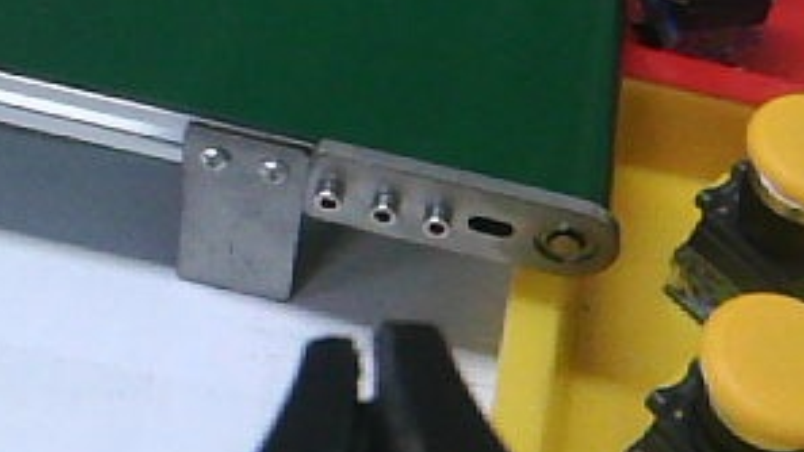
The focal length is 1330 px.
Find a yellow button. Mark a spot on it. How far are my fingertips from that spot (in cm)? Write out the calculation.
Where the fingertips would meet: pixel (399, 437), depth ~ 11.7 cm
Yellow button: pixel (786, 374), depth ~ 30.0 cm
Ahead = object depth - fingertip depth = 30.0 - 11.7 = 18.3 cm
Right of the fingertips ~ 9.2 cm
Down from the fingertips ~ 3.6 cm
Total distance = sqrt(ahead**2 + right**2 + down**2) = sqrt(18.3**2 + 9.2**2 + 3.6**2) = 20.8 cm
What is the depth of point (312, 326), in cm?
38.4
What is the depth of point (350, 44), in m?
0.363
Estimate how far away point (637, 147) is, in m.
0.435
